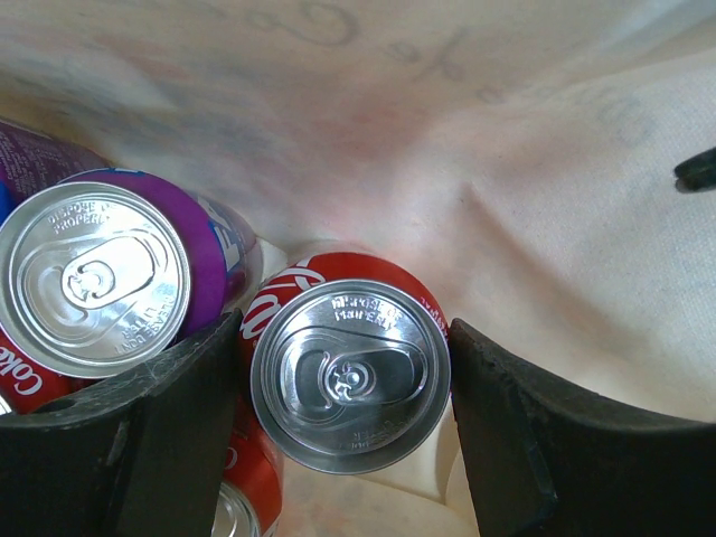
Query: Of the purple can located at <96, 274> and pixel <191, 429>, which has the smaller depth?
Result: Pixel <191, 429>
Query: I'd like the distance from the camera to the upright red cola can located at <350, 374>. A rough figure will do.
Result: About 110 mm
Query: Tell me the distance from the camera to pixel <526, 474>. A rough figure will do.
Result: About 75 mm
Query: Next: pixel <660, 430> or pixel <184, 322>, which is closer to the camera?
Result: Pixel <660, 430>
Query: i need the depth for pixel <200, 322>
A rough figure will do.
Result: About 127 mm
Query: Compute the depth of pixel <216, 424> in camera coordinates. A rough figure will do.
Result: About 109 mm
